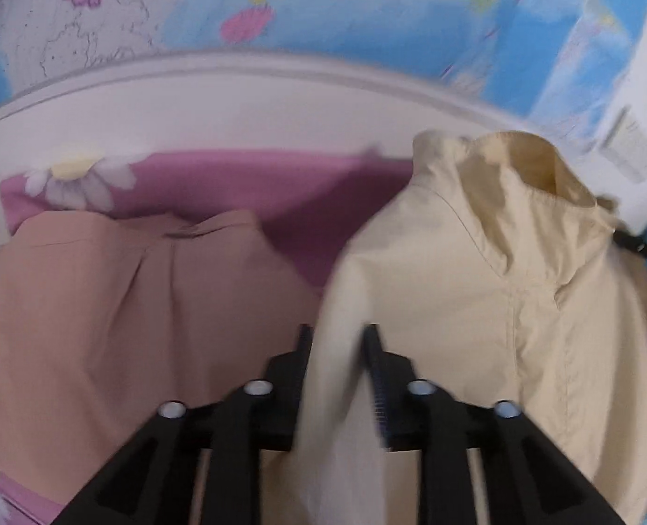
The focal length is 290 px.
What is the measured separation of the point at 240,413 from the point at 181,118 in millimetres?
211

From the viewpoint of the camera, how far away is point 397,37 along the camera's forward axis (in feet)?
0.519

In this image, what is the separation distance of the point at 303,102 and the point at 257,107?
35 millimetres

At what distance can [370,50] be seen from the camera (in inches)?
6.56

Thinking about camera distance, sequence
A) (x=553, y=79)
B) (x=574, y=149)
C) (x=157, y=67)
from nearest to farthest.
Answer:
(x=157, y=67)
(x=553, y=79)
(x=574, y=149)

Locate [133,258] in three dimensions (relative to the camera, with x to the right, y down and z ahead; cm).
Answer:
(-13.9, -0.3, 17.8)

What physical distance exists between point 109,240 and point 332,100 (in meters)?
0.204

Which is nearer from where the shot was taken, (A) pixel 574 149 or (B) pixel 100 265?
(B) pixel 100 265

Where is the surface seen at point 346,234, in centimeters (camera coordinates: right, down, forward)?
(2.2, -2.7, 27.9)

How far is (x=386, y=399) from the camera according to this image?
77 mm

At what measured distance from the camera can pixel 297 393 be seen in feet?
0.266

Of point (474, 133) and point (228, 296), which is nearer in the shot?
point (228, 296)

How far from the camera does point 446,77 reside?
0.608 ft

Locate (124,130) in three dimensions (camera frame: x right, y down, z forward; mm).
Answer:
(-165, -107, 176)

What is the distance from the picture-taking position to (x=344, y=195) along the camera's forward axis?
0.255 metres

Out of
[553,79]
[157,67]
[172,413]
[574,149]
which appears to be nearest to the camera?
[172,413]

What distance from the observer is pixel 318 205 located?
0.839ft

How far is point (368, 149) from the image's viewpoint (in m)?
0.240

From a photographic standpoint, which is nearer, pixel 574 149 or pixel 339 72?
pixel 339 72

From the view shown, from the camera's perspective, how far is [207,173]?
0.718 ft

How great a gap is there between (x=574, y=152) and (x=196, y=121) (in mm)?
431

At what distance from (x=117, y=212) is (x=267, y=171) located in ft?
0.485

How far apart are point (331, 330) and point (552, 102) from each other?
1.047ft
